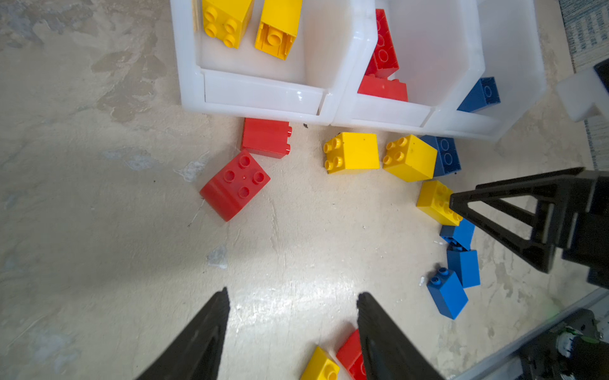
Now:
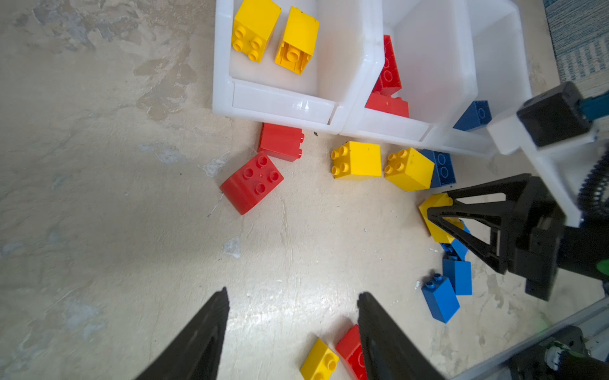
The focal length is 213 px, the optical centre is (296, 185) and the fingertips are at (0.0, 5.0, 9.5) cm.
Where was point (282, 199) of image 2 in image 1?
[271, 201]
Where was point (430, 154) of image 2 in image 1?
[432, 140]
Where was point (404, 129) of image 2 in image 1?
[403, 115]
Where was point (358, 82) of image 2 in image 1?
[348, 64]
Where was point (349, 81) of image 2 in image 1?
[337, 64]
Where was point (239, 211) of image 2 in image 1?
[223, 217]
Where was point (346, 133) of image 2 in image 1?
[338, 123]
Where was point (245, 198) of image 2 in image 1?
[228, 203]
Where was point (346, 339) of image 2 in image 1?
[348, 346]
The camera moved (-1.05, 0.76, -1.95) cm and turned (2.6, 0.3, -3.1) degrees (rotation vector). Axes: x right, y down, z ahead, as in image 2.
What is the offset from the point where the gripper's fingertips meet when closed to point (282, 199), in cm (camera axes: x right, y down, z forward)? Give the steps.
Same point in image 1: (271, 201)
Lens distortion: small
With the camera's turn undone = (271, 201) rotated by (-2.6, -0.3, 3.1) degrees = (269, 209)
Disparity in x = 269 - 282 = -13 px
Pixels from centre = 269 - 296 = -27 px
Depth = (focal length * move right - pixels from centre * move ahead) / disparity = (213 * (-1.05) - (-27) * (-1.95)) / (-13) = (-223.65 - 52.65) / (-13) = -276.3 / (-13) = 21.3 cm
Right of the camera = (x - centre x) * depth / focal length = (282 - 296) * 21.3 / 213 = -1.4 cm
Down from the camera = (y - centre y) * depth / focal length = (199 - 185) * 21.3 / 213 = 1.4 cm
Offset = (right, down, depth) - fingertips = (-1.4, 1.4, 21.3) - (0.0, 5.0, 9.5) = (-1.4, -3.6, 11.8) cm
Is that point where the fingertips would close? no
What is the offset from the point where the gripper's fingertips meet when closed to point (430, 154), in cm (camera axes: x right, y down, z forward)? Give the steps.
Same point in image 1: (432, 140)
Lens distortion: small
With the camera's turn undone = (432, 140) rotated by (-2.6, -0.3, 3.1) degrees = (431, 157)
Disparity in y = 157 - 154 = 3 px, too small to triangulate
Depth by eye ~ 26.1 cm
Right of the camera ~ 16.5 cm
Down from the camera ~ -3.5 cm
Offset = (right, down, depth) - fingertips = (16.5, -3.5, 26.1) - (0.0, 5.0, 9.5) = (16.5, -8.5, 16.6) cm
Is that point where the fingertips would close? no
